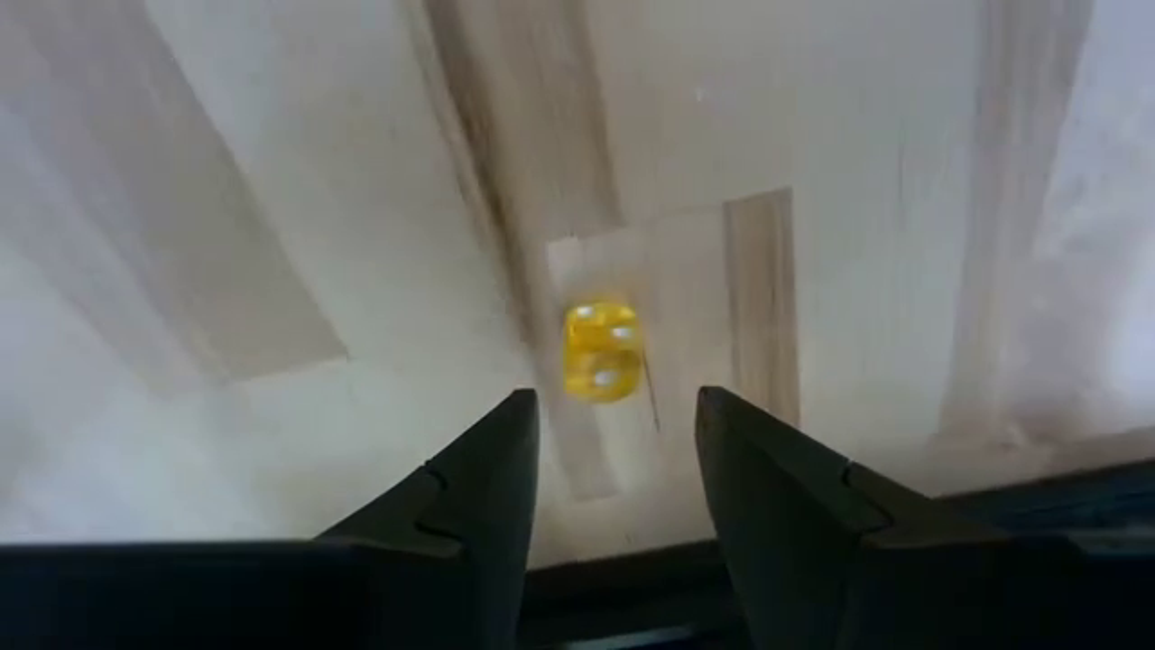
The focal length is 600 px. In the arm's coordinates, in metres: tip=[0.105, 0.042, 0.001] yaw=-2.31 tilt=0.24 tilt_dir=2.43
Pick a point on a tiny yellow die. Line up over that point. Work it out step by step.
Tiny yellow die: at (603, 333)
Going straight down, the gripper lands at: (626, 397)
Gap right in the picture ≈ -0.004 m
Gap up in the picture ≈ 0.014 m
Picture right, in the arm's axes = (cos(yaw), sin(yaw)) = (cos(-2.31), sin(-2.31)) = (-0.674, -0.739)
Picture up, in the arm's axes = (-sin(yaw), cos(yaw)) = (0.739, -0.674)
Move = gap right * picture right + gap up * picture up = -0.004 * (-0.674, -0.739) + 0.014 * (0.739, -0.674) = (0.013, -0.006) m
New position = tip + move = (0.105, 0.042) + (0.013, -0.006) = (0.118, 0.036) m
Distance to move = sqrt(0.013^2 + (-0.006)^2) = 0.014 m
Already lined up (within 0.02 m)? 0.014 < 0.02, so yes
